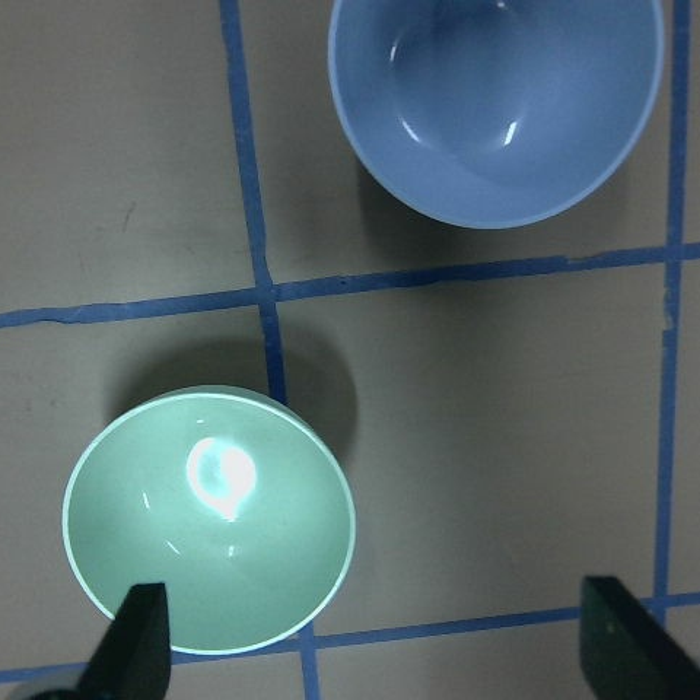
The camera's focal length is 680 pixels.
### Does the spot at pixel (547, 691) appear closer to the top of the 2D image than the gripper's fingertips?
no

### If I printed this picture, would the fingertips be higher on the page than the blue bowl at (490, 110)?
no

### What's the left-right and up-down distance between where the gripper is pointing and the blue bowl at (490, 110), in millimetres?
right 78 mm, up 162 mm

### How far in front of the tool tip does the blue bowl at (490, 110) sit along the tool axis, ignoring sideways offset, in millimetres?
218 mm

